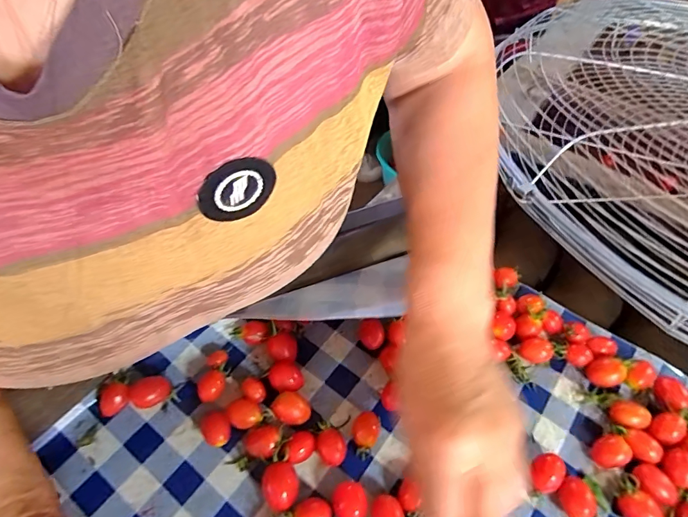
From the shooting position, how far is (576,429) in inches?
15.20

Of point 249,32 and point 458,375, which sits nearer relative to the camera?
point 249,32

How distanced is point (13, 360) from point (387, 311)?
0.850ft

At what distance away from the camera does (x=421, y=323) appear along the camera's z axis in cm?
28.1

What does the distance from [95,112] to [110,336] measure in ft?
0.361

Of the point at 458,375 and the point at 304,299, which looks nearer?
the point at 458,375

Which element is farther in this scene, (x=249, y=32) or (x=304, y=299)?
(x=304, y=299)

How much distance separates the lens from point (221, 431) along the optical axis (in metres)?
0.353

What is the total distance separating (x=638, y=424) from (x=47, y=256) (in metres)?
0.454

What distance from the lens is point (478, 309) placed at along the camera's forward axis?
28.3 centimetres

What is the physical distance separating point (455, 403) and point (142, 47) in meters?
0.230

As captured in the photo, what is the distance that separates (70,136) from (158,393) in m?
0.272

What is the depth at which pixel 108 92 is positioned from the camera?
0.163 metres

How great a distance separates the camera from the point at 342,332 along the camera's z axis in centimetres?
42.6

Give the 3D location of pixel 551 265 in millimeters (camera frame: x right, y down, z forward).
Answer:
(272, 9, 568)

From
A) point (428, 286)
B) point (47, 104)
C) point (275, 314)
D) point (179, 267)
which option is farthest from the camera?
point (275, 314)

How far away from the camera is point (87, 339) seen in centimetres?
20.9

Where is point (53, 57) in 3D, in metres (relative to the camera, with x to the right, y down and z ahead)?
(-0.099, -0.068, 0.145)

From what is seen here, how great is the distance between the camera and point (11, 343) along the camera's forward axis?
0.640 ft

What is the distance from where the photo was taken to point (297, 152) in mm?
208

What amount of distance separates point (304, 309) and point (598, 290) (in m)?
0.391

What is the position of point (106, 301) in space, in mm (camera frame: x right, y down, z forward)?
(-114, 21, 204)

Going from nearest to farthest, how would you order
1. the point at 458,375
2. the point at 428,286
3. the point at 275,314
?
the point at 458,375, the point at 428,286, the point at 275,314
